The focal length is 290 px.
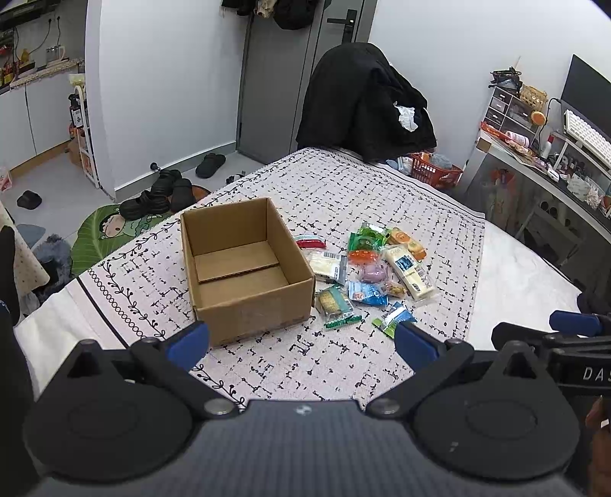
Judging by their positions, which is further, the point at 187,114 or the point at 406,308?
the point at 187,114

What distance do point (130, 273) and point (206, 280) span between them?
0.149m

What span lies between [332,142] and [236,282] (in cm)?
62.1

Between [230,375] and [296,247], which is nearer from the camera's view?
[230,375]

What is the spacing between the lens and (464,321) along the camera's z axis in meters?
0.452

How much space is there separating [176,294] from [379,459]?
0.452 m

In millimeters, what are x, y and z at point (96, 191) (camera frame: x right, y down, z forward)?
(-1241, -386, 1346)

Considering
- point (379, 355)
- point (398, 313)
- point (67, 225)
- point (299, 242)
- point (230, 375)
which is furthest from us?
point (67, 225)

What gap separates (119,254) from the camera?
0.459 m

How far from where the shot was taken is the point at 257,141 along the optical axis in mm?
1769

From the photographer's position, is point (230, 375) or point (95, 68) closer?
point (230, 375)

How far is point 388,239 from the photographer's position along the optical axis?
585 mm

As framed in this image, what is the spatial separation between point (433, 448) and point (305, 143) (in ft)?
3.205

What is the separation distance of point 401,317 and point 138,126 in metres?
1.490

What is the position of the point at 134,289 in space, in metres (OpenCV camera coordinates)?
(-0.286, 0.058, 0.420)

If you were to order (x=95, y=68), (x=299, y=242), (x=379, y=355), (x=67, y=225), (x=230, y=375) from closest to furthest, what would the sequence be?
(x=230, y=375)
(x=379, y=355)
(x=299, y=242)
(x=95, y=68)
(x=67, y=225)

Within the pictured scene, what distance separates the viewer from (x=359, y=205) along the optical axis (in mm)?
692

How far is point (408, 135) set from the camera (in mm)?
911

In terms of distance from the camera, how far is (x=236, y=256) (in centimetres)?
50.5

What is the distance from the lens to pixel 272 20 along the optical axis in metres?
1.225

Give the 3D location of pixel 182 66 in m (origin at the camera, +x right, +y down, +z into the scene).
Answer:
(-0.648, -1.017, 1.180)

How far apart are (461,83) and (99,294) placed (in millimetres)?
1404

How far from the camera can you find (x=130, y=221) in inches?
47.16
